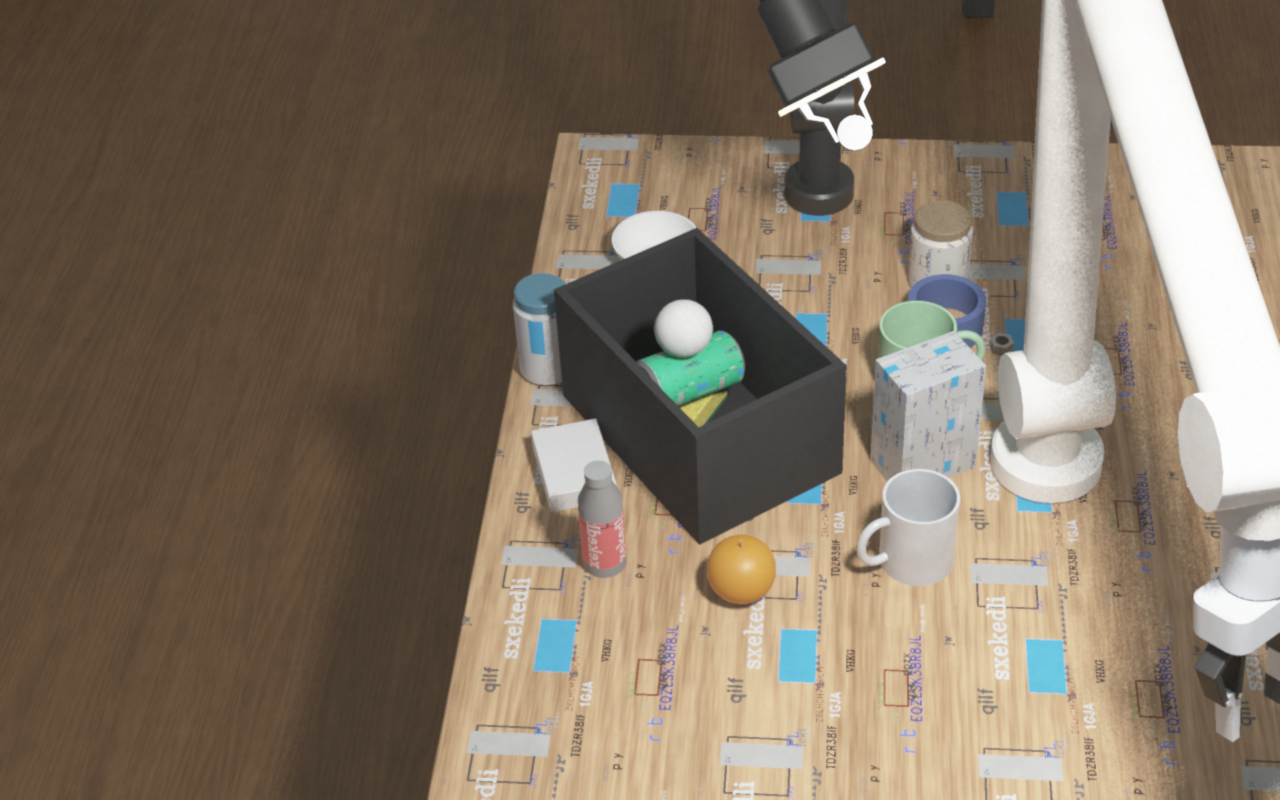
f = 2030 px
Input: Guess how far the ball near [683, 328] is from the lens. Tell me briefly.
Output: Depth: 231 cm.
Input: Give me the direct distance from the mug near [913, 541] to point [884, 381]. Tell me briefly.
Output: Best guess: 19 cm.
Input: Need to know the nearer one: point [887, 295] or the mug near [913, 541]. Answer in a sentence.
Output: The mug near [913, 541] is nearer the lens.
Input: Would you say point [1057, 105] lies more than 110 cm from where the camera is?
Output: yes
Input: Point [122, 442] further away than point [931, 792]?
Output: yes
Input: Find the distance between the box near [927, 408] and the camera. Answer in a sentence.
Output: It's about 225 cm away.
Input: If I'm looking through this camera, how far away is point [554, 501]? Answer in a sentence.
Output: It's 233 cm away.
